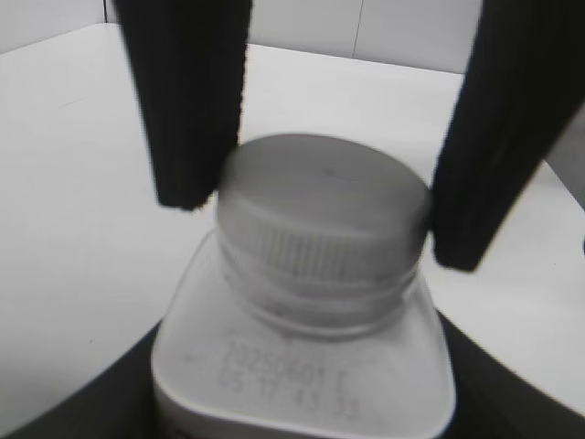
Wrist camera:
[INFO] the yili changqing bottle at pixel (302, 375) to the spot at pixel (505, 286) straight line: 20 centimetres
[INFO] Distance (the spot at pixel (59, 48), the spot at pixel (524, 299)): 55 centimetres
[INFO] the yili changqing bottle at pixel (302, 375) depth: 7 centimetres
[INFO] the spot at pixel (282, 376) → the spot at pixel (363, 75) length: 53 centimetres
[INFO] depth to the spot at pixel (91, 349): 18 centimetres
